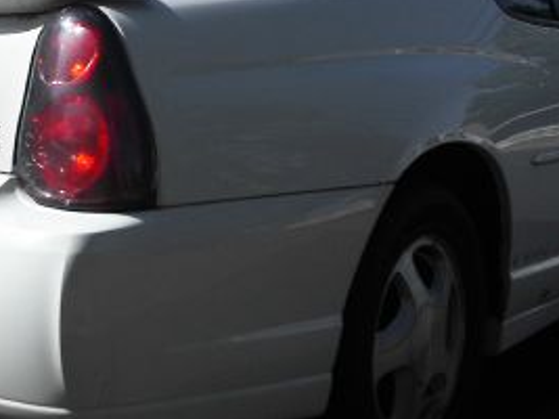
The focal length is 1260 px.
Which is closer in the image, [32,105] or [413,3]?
[32,105]

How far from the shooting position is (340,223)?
2.73 m

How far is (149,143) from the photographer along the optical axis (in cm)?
237

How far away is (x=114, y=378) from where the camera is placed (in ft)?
7.63

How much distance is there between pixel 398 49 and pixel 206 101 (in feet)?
2.27

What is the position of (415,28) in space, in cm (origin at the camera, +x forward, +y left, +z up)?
(310, -33, 44)

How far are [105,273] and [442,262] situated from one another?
1.20 metres

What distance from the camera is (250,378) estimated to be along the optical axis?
102 inches

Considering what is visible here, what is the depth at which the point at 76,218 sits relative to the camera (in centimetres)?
229

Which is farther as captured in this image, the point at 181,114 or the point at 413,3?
the point at 413,3

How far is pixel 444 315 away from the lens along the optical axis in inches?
128

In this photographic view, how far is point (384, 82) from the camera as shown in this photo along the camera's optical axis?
9.54 feet

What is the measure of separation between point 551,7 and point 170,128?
183 cm

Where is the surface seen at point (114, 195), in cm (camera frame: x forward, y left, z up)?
(234, 31, 2)

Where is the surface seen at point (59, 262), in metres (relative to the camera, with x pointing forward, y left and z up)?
(2.23, 0.39, -0.10)

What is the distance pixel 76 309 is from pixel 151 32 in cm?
57

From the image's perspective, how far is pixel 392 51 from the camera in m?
2.98

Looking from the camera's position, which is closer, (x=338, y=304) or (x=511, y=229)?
(x=338, y=304)

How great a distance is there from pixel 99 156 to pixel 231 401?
587 mm

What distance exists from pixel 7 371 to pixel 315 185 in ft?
2.56

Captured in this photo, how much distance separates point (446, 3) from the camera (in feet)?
10.7
